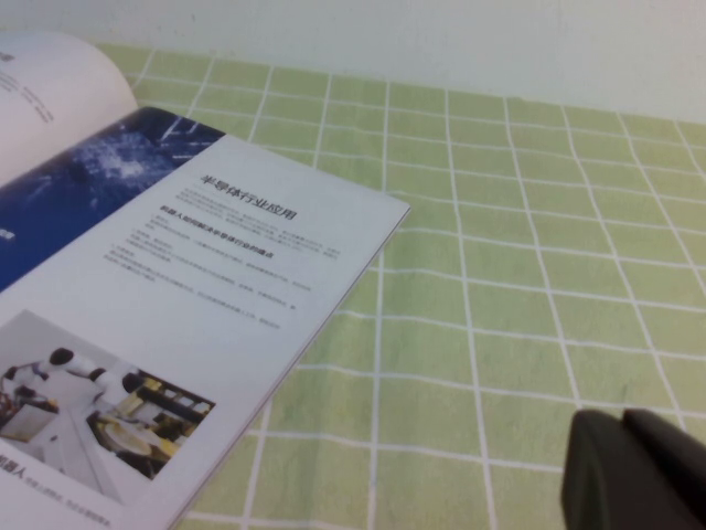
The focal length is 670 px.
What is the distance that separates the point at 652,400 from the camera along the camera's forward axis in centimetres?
32.4

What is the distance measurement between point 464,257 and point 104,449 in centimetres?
22.1

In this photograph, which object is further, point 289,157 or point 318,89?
point 318,89

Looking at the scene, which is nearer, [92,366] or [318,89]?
[92,366]

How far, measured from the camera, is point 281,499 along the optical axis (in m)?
0.260

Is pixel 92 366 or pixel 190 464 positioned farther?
pixel 92 366

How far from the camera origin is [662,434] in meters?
0.104

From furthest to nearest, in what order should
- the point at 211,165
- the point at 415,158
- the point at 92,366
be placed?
the point at 415,158 → the point at 211,165 → the point at 92,366

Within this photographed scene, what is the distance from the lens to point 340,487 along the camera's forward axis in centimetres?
26.7

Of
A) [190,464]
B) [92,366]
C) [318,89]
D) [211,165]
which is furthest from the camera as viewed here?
[318,89]

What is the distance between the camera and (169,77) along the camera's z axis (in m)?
0.517

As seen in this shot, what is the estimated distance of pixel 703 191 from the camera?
1.586ft

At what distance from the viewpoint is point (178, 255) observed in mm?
358

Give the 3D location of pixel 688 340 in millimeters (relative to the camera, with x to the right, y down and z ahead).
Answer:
(180, 32, 359)

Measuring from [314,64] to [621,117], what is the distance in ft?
0.845

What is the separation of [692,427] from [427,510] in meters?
0.139

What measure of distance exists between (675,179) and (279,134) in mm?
289

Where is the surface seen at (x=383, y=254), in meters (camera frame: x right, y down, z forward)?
(0.018, -0.015, 0.384)

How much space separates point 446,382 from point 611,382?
8.3 centimetres

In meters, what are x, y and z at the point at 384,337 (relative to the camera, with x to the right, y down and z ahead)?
(0.017, 0.029, 0.333)

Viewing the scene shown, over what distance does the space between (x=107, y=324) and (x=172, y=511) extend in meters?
0.103

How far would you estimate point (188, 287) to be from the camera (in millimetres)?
340

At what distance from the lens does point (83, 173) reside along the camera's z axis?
0.401m
